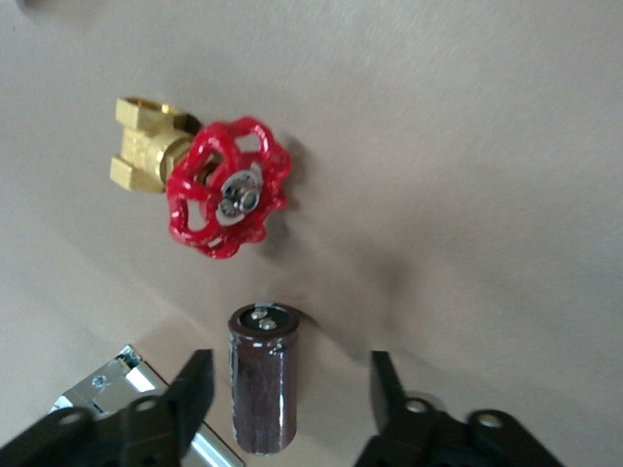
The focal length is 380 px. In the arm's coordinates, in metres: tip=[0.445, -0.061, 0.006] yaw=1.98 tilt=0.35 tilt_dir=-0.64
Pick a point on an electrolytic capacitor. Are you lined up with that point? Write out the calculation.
Electrolytic capacitor: at (263, 379)
Spot straight below the gripper: (290, 380)
Error right in the image: about -0.005 m
Error up in the image: about 0.010 m
Image right, in the arm's axes = (cos(yaw), sin(yaw)) = (cos(1.98), sin(1.98)) = (-0.398, 0.917)
Image up, in the arm's axes = (-sin(yaw), cos(yaw)) = (-0.917, -0.398)
Move = error right * image right + error up * image up = -0.005 * (-0.398, 0.917) + 0.010 * (-0.917, -0.398) = (-0.007, -0.009) m
Target = tip + move = (0.445, -0.061) + (-0.007, -0.009) = (0.438, -0.070) m
Distance to move = sqrt((-0.007)^2 + (-0.009)^2) = 0.011 m
Lined up (within 0.02 m)? 0.011 < 0.02, so yes
